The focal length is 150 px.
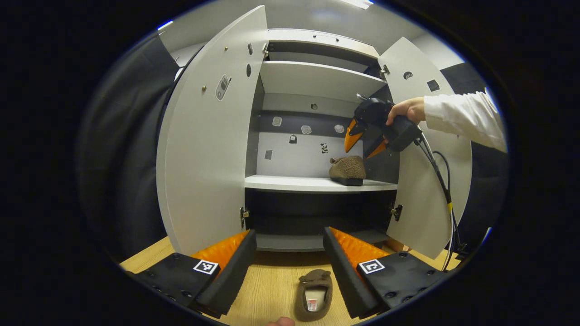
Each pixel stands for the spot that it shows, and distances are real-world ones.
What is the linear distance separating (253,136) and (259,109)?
18.1 cm

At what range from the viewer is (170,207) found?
0.103 meters

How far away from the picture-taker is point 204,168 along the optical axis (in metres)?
0.180

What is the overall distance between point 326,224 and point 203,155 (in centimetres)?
53.8

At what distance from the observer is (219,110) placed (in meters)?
0.201

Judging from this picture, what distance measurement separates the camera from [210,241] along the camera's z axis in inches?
7.03

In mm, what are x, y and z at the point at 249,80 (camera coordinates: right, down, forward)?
(-109, -255, 318)

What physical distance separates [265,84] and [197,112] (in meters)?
0.557

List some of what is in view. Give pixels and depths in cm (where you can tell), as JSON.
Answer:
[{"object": "shelf", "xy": [294, 183]}, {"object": "insole label", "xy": [311, 304]}, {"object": "shoe", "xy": [347, 169], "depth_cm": 39.8}, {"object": "small square black-and-white marker tag", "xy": [205, 266]}, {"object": "floor", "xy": [272, 290]}]

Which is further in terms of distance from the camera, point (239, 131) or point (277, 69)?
point (277, 69)

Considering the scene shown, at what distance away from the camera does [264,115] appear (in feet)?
2.156

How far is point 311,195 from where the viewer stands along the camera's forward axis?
2.110 feet

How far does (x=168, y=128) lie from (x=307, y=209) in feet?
2.140

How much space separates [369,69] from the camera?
478mm

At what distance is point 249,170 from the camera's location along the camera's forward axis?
1.724ft

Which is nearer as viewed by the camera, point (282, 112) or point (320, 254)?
point (320, 254)

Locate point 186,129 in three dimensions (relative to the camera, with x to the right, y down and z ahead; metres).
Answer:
(-0.115, -0.045, 0.127)

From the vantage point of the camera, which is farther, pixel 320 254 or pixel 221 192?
pixel 320 254
